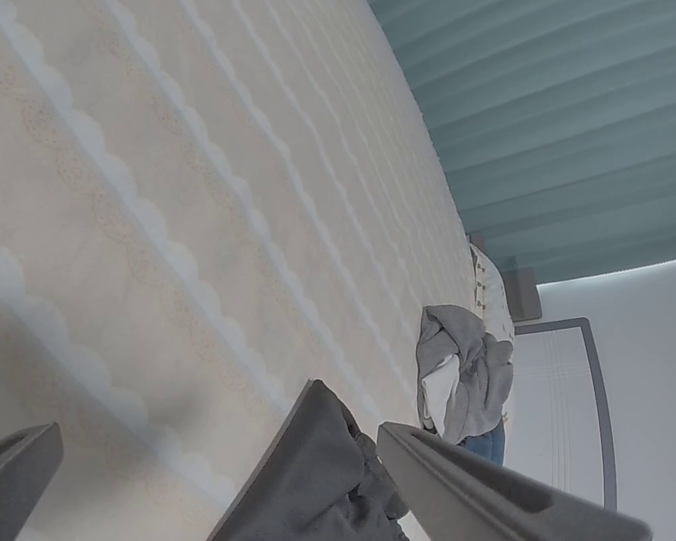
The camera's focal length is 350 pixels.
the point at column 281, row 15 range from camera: 359 millimeters
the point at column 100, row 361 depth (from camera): 126 millimeters
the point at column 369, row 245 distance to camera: 429 millimeters
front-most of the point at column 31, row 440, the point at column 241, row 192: the point at column 31, row 440
